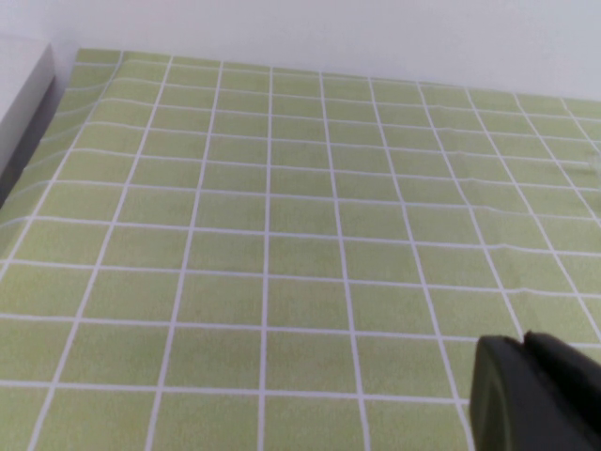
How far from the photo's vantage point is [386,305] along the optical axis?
1.148ft

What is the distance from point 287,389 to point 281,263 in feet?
0.32

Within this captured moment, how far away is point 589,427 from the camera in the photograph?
3.12 inches

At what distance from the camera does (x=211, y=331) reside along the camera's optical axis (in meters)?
0.32

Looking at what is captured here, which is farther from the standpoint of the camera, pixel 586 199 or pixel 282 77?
pixel 282 77

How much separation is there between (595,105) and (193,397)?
53.8 centimetres

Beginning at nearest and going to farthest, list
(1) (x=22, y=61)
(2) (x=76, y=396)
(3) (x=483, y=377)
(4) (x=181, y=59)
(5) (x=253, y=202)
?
(3) (x=483, y=377), (2) (x=76, y=396), (5) (x=253, y=202), (1) (x=22, y=61), (4) (x=181, y=59)

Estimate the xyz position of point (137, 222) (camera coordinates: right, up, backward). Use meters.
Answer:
(-0.108, 0.007, -0.386)

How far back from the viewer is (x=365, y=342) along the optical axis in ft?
1.07

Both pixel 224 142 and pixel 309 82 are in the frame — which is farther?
pixel 309 82

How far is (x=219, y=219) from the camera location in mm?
398

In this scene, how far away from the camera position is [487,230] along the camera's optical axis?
1.381 ft

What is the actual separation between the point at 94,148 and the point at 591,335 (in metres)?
0.37

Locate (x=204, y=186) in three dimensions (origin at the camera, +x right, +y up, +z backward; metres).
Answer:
(-0.069, 0.035, -0.425)

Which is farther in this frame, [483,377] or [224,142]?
[224,142]

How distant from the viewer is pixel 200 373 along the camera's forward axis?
29.8 cm

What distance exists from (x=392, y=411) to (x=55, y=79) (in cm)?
48.3

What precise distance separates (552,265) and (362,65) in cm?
29.2

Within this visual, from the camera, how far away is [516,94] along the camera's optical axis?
24.00 inches

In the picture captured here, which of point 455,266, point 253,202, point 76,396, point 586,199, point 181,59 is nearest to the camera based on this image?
point 76,396

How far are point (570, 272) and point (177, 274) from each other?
26.3 cm

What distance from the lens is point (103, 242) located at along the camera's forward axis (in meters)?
0.37

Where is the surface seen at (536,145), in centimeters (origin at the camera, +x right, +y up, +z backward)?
(22.3, 8.2, -53.3)
